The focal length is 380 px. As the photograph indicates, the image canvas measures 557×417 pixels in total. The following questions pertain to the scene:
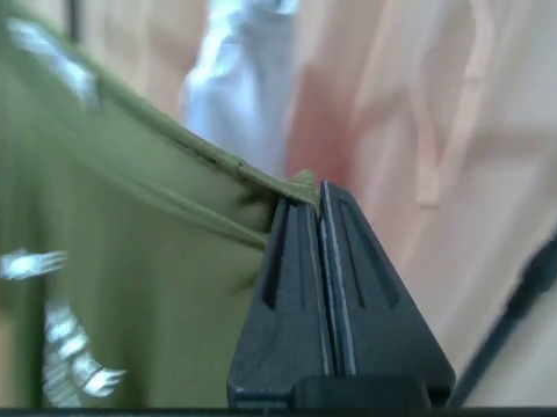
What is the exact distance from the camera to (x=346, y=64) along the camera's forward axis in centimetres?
69.7

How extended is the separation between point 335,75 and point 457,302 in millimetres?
538

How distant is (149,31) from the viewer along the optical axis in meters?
0.842

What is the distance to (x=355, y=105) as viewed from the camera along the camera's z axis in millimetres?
723

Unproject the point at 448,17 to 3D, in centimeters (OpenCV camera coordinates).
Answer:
(28.4, -31.7, 60.9)

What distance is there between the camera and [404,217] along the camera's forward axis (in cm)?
76.7

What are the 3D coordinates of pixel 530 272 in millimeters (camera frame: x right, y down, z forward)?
(270, 69, 387)

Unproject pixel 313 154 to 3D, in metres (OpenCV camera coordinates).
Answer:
(0.079, -0.115, 0.802)

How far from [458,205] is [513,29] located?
0.311 m

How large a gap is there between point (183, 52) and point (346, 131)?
38.4 centimetres

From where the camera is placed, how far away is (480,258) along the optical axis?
28.78 inches

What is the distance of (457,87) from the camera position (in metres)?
0.640

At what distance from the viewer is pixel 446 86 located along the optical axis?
2.123 feet

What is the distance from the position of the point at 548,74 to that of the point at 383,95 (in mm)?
261

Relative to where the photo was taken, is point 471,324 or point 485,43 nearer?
point 485,43

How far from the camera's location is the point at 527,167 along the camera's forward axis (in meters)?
0.639

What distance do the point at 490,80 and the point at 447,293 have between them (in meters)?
0.436

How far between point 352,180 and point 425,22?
31.7 cm

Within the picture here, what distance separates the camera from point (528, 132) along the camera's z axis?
2.036 feet
